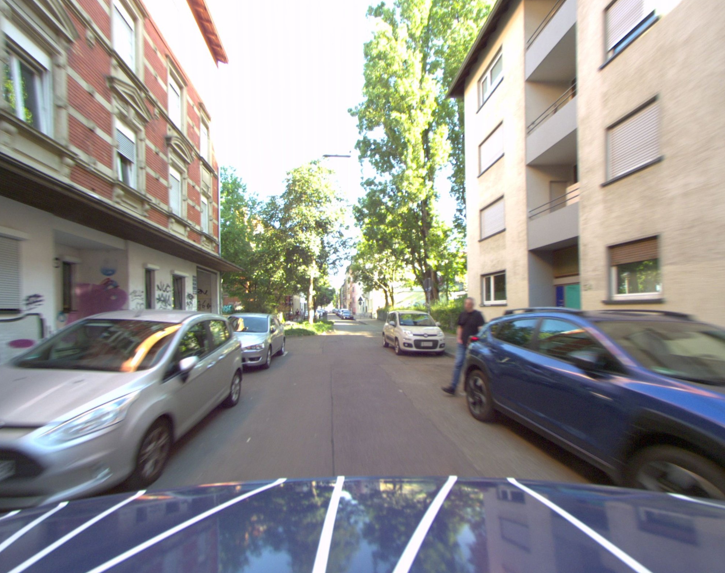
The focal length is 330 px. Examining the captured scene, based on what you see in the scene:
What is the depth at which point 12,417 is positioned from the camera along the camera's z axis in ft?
7.70

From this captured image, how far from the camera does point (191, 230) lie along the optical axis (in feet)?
42.9

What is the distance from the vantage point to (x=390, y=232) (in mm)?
28653

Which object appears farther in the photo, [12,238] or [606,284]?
[606,284]

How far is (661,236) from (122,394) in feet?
30.1

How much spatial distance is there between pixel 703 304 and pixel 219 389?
26.9 feet

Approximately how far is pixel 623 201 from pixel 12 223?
12079 mm

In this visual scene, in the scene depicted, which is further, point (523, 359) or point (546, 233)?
point (546, 233)

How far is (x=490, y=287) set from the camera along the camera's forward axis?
1563 cm

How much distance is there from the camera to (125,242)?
855 centimetres

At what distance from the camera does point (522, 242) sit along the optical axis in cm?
1153

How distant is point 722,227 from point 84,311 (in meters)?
13.6

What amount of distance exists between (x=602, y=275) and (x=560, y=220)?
216 cm

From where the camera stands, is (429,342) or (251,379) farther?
(429,342)

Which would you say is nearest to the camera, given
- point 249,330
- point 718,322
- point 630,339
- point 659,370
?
point 630,339

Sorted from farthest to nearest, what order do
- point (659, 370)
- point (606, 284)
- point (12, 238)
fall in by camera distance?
1. point (606, 284)
2. point (12, 238)
3. point (659, 370)

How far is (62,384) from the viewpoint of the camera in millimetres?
2936

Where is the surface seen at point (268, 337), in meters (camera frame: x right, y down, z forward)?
(-2.70, 1.45, 9.17)

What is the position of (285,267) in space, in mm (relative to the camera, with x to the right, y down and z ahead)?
(-5617, -1312, 23444)

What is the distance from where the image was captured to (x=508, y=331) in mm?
4463

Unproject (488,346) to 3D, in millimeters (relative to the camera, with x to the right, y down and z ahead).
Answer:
(1729, 838, 4685)

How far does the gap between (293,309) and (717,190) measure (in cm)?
4888

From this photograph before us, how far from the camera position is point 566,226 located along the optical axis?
376 inches
